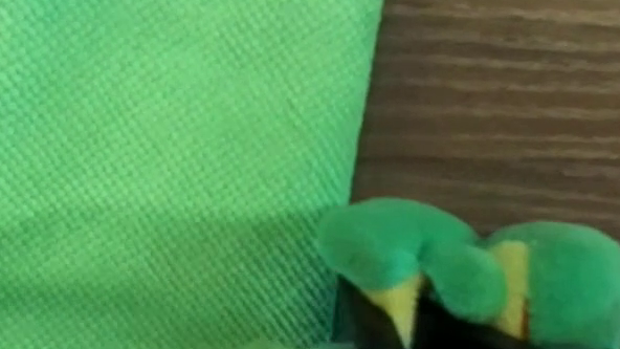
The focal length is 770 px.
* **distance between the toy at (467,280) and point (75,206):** 8.4 cm
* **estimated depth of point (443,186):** 18.5 cm
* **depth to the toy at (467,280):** 14.6 cm
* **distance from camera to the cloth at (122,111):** 16.4 cm
